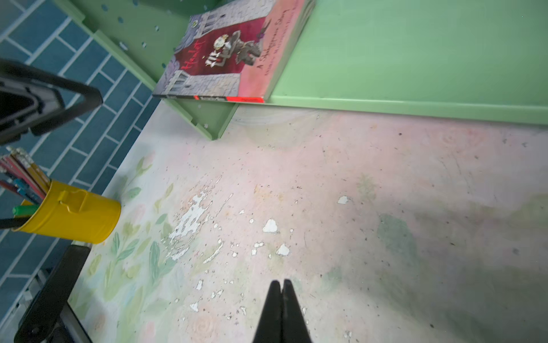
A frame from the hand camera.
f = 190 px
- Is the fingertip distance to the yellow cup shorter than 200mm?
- nope
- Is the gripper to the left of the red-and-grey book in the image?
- nope
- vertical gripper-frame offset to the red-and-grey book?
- up 98mm
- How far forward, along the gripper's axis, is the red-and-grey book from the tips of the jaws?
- 182mm
